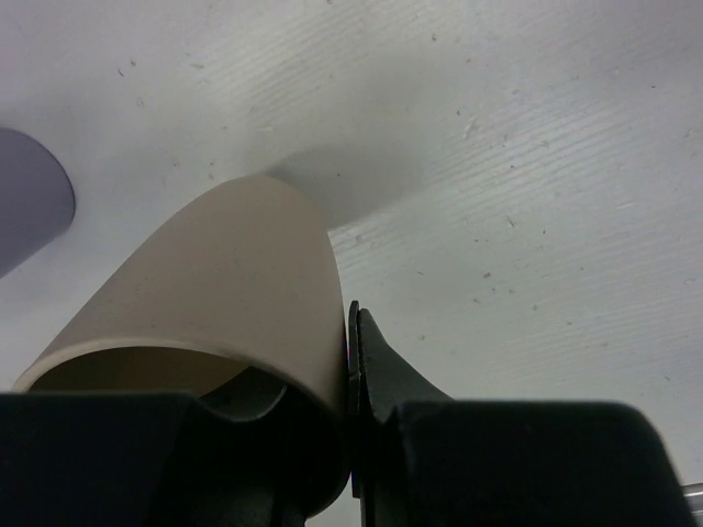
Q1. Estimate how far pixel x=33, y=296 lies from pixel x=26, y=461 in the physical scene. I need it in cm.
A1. Just about 28.3 centimeters.

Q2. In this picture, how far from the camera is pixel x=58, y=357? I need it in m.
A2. About 0.083 meters from the camera.

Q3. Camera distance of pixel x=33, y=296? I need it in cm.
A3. Looks like 25.9 centimeters.

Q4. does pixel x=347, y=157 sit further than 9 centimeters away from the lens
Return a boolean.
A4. true

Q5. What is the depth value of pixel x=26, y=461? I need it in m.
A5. The depth is 0.034 meters.

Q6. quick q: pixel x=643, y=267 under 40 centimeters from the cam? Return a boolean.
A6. true

